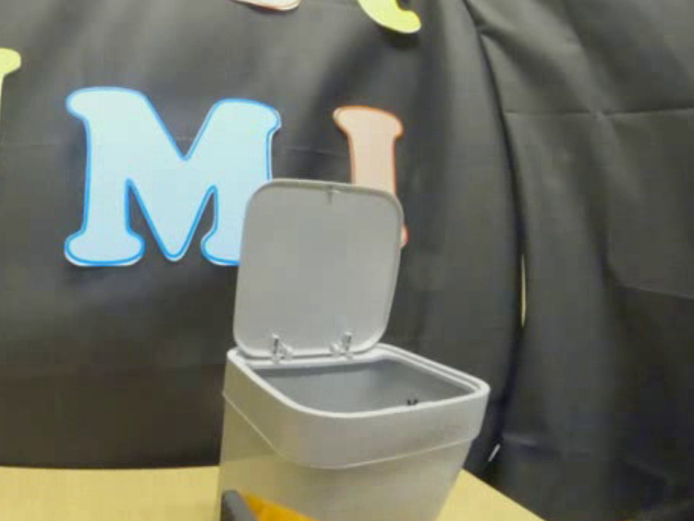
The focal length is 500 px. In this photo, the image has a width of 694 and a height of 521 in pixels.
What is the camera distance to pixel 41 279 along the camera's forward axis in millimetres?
663

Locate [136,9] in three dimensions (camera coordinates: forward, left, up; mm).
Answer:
(769, 335, 558)

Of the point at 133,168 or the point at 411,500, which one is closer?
the point at 411,500

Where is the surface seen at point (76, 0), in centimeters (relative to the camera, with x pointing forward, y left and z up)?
(70.7, 43.1, 58.1)

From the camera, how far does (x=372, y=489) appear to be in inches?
16.21

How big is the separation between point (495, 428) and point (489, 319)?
322 millimetres

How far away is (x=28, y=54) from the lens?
0.66 metres

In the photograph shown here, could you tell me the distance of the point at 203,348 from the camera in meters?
0.82

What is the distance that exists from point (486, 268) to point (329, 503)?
3.031ft

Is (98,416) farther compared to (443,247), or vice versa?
(443,247)

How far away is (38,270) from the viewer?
2.166 ft

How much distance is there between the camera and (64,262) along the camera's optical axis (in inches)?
26.90

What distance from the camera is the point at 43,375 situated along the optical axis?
2.199 feet

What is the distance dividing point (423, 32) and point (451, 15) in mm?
179

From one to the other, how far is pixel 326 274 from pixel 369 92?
623 millimetres

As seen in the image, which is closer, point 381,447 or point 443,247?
point 381,447

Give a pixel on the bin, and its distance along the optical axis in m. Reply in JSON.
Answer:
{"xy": [347, 441], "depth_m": 0.387}

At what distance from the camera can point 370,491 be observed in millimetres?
411
